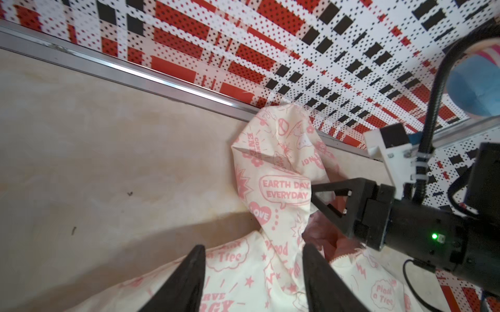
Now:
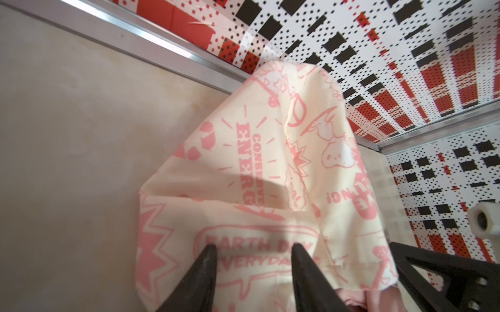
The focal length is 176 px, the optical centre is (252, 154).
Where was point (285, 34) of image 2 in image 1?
[292, 91]
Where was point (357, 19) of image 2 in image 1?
[334, 80]
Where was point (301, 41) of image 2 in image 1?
[302, 93]
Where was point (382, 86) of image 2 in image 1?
[368, 112]
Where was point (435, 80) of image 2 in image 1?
[408, 105]
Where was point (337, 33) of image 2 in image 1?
[324, 87]
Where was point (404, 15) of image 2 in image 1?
[363, 75]
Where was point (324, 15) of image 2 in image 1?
[313, 80]
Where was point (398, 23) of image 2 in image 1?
[361, 78]
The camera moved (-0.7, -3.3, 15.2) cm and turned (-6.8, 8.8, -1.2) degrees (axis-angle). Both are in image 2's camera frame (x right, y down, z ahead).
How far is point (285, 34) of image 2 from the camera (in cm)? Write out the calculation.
Same point in image 1: (292, 91)
Lens distortion: small, but non-square pixels can throw off triangulation
Depth: about 20.5 cm
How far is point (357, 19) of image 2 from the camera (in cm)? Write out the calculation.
Same point in image 1: (334, 80)
Lens distortion: small, but non-square pixels can throw off triangulation
Depth: about 19.6 cm
